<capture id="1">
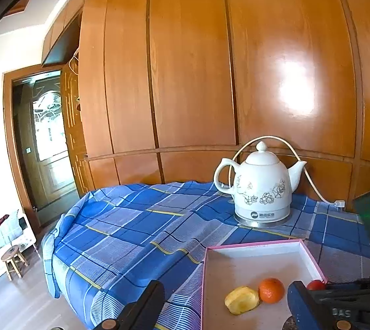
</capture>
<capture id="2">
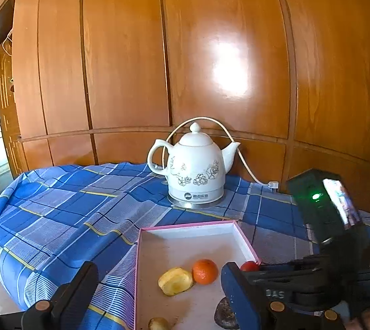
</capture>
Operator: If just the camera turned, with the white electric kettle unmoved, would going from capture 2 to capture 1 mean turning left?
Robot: yes
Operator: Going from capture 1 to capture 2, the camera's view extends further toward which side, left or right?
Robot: right
